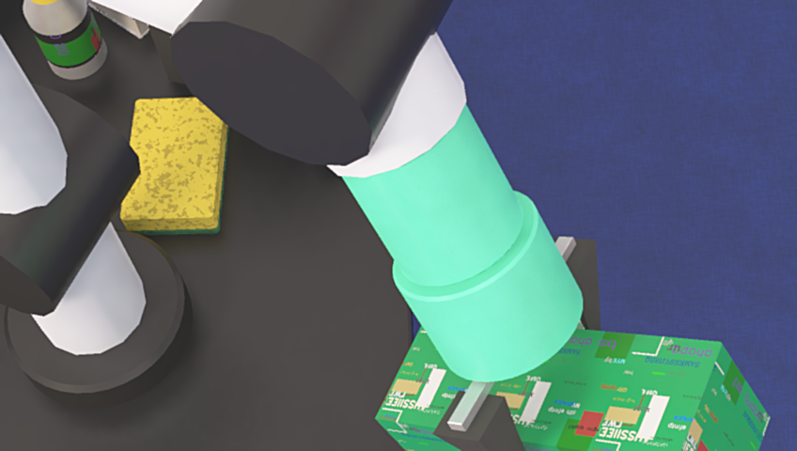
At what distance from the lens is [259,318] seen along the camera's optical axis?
3.491ft

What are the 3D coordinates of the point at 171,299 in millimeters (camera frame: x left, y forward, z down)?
(158, 1038, 51)

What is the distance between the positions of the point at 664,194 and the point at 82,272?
1077 mm

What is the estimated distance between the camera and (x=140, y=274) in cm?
105.1

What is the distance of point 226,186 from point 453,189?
1.505ft

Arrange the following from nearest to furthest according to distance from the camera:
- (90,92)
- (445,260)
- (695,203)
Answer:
(445,260) < (90,92) < (695,203)

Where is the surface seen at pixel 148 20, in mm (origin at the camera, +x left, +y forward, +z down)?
(109, 647, -89)

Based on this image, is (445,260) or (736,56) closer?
(445,260)

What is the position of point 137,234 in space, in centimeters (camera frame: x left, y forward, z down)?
(18.7, 107.1, 0.6)

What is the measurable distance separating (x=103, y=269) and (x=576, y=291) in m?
0.34

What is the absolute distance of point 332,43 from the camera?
605 millimetres

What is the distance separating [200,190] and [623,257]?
0.86 meters

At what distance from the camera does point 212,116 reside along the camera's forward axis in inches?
44.19

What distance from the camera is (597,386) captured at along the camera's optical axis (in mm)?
777

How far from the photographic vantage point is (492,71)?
199.0cm

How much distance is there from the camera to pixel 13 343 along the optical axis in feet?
3.39

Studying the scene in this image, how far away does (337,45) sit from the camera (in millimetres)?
607

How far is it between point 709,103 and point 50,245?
4.046 ft

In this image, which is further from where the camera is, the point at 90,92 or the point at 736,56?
the point at 736,56

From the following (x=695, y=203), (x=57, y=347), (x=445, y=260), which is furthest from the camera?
(x=695, y=203)

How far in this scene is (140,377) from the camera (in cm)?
101.9

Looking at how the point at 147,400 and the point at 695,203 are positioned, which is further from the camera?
the point at 695,203

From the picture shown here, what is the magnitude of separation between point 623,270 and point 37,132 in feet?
3.61
